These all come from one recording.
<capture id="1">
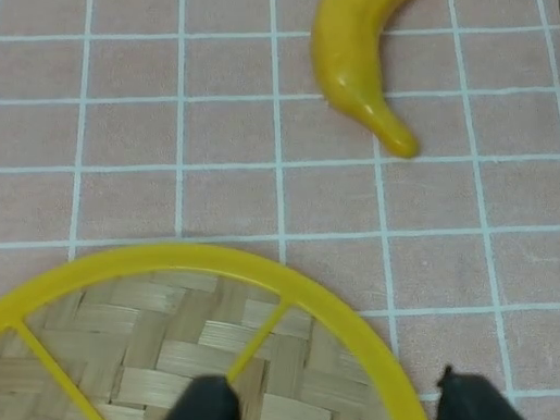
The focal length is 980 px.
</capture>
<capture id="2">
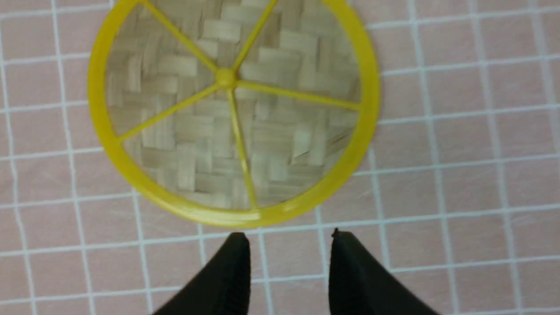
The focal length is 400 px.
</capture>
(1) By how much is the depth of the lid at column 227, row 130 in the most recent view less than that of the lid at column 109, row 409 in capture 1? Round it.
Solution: 0.09 metres.
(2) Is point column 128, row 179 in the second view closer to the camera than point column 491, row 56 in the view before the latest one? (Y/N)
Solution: Y.
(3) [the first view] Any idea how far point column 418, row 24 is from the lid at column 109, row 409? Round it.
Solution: 0.25 metres.
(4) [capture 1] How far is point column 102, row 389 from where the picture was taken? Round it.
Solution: 0.38 metres.
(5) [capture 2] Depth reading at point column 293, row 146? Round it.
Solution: 0.29 metres.
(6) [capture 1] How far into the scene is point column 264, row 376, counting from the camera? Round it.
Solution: 0.39 metres.
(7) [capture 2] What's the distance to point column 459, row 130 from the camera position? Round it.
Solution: 0.31 metres.
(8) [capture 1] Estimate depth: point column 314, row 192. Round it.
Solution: 0.45 metres.
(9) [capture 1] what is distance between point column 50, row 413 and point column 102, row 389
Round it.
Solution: 0.02 metres.
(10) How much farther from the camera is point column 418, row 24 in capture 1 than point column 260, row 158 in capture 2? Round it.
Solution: 0.22 metres.
